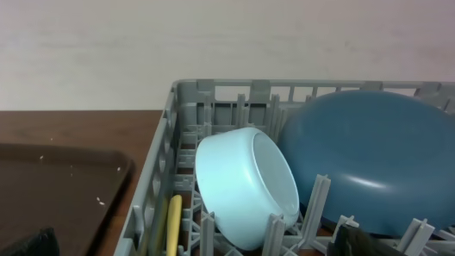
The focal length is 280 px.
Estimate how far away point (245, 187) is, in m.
0.221
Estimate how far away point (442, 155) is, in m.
0.256
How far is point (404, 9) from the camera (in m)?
0.513
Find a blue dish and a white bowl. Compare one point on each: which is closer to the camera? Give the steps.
Blue dish: at (370, 137), depth ≈ 28.6 cm
White bowl: at (246, 180), depth ≈ 22.2 cm
Depths: 22.2 < 28.6
Closer to the camera: white bowl
